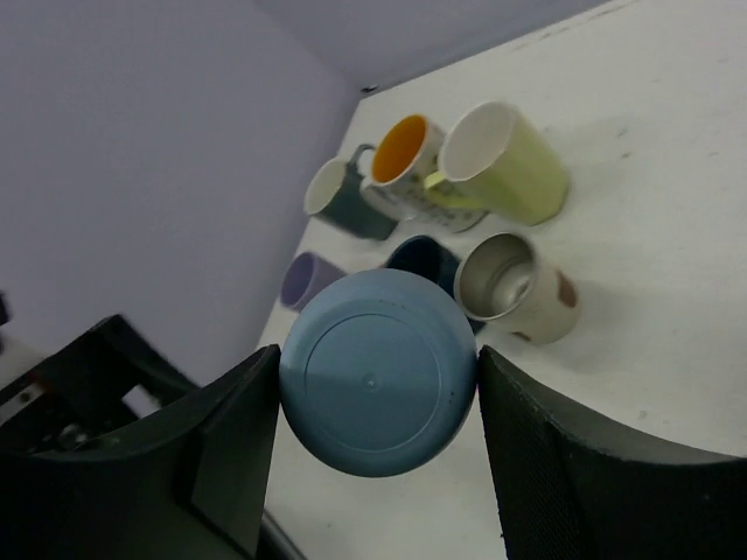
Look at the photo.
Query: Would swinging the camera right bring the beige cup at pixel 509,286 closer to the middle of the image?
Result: yes
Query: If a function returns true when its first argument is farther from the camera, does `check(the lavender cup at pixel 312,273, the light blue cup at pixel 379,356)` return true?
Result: yes
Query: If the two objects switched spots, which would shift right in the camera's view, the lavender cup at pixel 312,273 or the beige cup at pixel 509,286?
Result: the lavender cup
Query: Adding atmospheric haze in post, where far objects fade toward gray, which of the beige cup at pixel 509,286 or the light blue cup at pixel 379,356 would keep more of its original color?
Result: the light blue cup
